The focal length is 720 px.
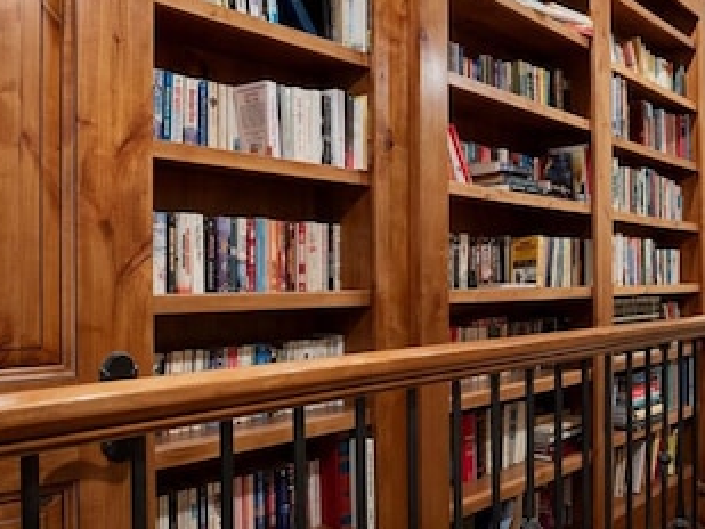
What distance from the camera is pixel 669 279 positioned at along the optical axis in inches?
133

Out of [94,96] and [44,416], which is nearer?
[44,416]

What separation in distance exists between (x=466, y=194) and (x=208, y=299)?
947mm

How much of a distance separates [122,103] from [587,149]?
184 centimetres

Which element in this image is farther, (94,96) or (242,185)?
(242,185)

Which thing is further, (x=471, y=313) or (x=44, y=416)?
(x=471, y=313)

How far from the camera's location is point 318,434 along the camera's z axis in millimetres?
1743

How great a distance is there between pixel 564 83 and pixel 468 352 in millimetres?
2084

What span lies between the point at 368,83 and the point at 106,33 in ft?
2.26

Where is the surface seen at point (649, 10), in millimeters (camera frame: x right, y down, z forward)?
(1460, -1244, 3422)

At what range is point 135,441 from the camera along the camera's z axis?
730mm

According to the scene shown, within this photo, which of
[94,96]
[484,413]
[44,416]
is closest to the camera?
[44,416]

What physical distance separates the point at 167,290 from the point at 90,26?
21.1 inches

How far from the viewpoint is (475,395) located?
2.21 meters

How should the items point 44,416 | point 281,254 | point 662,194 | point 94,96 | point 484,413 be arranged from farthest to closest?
point 662,194 > point 484,413 > point 281,254 > point 94,96 > point 44,416

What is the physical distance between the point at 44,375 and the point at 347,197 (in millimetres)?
875

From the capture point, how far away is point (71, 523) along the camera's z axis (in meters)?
1.34

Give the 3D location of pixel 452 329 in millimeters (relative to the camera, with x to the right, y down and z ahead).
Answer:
(349, 222, 2416)

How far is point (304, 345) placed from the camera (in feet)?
6.14

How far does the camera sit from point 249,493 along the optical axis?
5.68 feet

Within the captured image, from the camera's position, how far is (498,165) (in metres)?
2.38

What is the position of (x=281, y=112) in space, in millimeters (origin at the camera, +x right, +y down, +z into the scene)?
(-161, -364, 1789)

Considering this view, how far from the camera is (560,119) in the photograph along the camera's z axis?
256 centimetres
